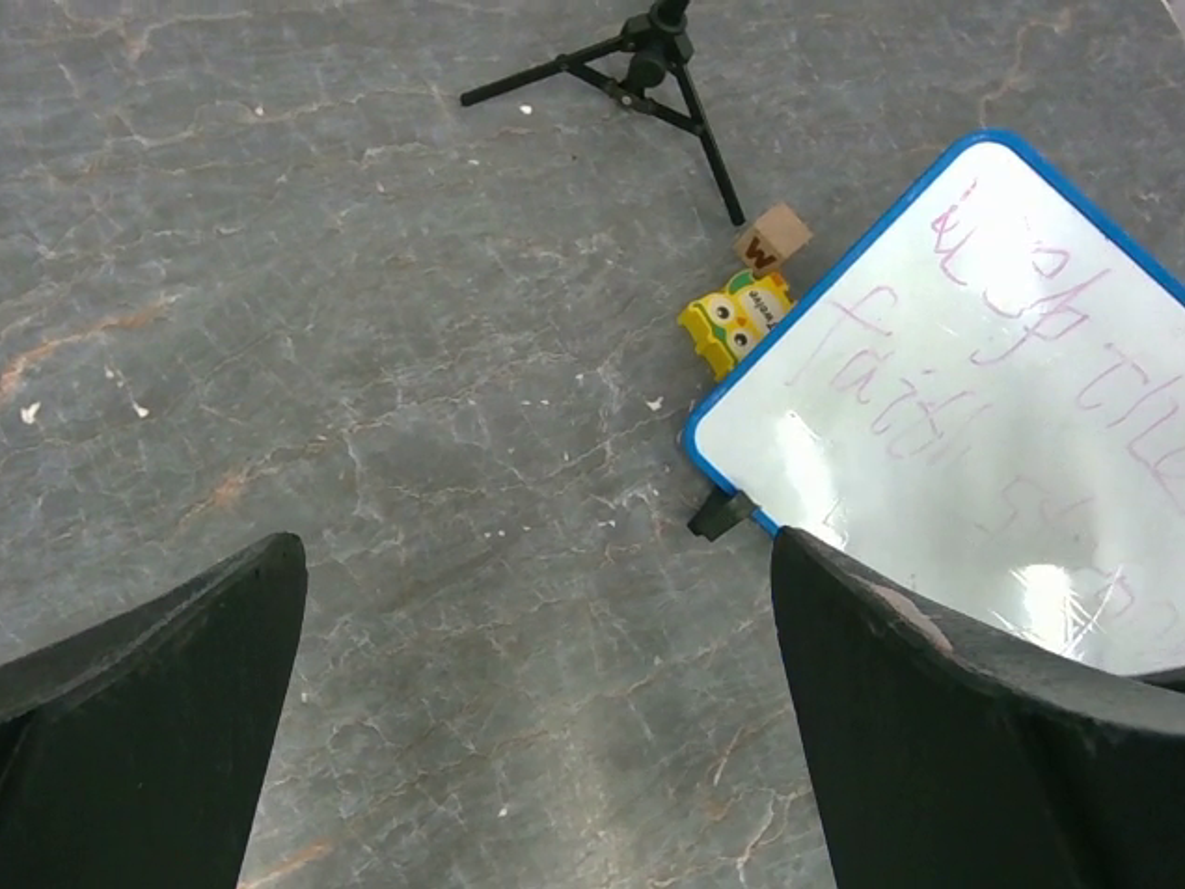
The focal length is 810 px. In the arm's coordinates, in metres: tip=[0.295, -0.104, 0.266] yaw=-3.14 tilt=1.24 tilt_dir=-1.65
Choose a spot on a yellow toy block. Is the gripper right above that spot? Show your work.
Yellow toy block: at (735, 317)
Going straight down, the gripper lands at: (413, 669)
Error right in the picture ≈ 0.172 m
Error up in the picture ≈ 0.198 m
Picture right, in the arm's axes = (cos(yaw), sin(yaw)) = (cos(-3.14), sin(-3.14)) = (-1.000, -0.002)
Picture up, in the arm's axes = (-sin(yaw), cos(yaw)) = (0.002, -1.000)
Move = error right · picture right + error up · picture up = 0.172 · (-1.000, -0.002) + 0.198 · (0.002, -1.000) = (-0.172, -0.198) m
Target = tip + move = (0.295, -0.104) + (-0.172, -0.198) = (0.123, -0.302) m
Distance to move = √((-0.172)² + (-0.198)²) = 0.262 m
Lined up (within 0.02 m)? 0.262 ≥ 0.02, so no
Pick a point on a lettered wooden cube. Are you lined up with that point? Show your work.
Lettered wooden cube: at (774, 237)
Going straight down, the gripper lands at: (413, 669)
Error right in the picture ≈ 0.196 m
Error up in the picture ≈ 0.249 m
Picture right, in the arm's axes = (cos(yaw), sin(yaw)) = (cos(-3.14), sin(-3.14)) = (-1.000, -0.002)
Picture up, in the arm's axes = (-sin(yaw), cos(yaw)) = (0.002, -1.000)
Move = error right · picture right + error up · picture up = 0.196 · (-1.000, -0.002) + 0.249 · (0.002, -1.000) = (-0.196, -0.249) m
Target = tip + move = (0.295, -0.104) + (-0.196, -0.249) = (0.099, -0.353) m
Distance to move = √((-0.196)² + (-0.249)²) = 0.317 m
Lined up (within 0.02 m)? 0.317 ≥ 0.02, so no
